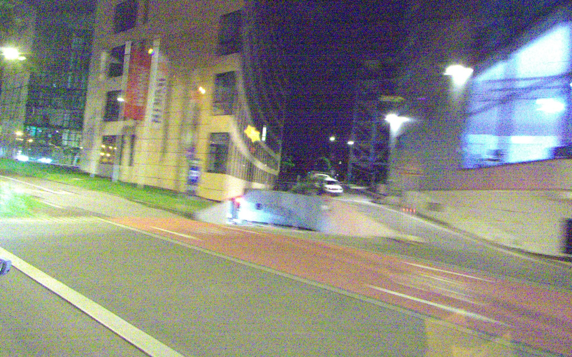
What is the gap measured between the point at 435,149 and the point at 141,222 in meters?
17.9

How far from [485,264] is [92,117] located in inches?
1127

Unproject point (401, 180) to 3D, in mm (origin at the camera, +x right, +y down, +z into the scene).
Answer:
(10456, -535, 27035)

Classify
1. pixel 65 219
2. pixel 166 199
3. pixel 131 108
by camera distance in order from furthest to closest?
1. pixel 131 108
2. pixel 166 199
3. pixel 65 219

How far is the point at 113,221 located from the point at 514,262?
35.5 ft

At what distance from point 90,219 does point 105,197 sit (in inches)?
231

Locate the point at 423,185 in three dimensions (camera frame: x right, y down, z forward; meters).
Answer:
(9.41, -0.08, 20.27)

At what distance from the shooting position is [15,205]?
727 cm

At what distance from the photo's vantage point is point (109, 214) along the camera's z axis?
830 cm

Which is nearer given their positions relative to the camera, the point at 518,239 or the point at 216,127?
the point at 216,127

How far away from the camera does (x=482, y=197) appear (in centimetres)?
1964

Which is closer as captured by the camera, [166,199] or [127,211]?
[127,211]

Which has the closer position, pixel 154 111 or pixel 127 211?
pixel 127 211

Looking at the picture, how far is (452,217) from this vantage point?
2037 cm

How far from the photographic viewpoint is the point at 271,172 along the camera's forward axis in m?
60.5

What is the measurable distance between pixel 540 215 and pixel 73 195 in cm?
2510

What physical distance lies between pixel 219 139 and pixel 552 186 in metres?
17.7

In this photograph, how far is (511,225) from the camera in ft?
62.0

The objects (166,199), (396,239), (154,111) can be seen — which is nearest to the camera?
(396,239)

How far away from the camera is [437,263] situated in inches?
266

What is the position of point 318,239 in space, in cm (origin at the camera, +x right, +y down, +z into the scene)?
(90, 146, 842)

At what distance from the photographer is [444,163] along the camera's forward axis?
1762cm

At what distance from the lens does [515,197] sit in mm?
18824
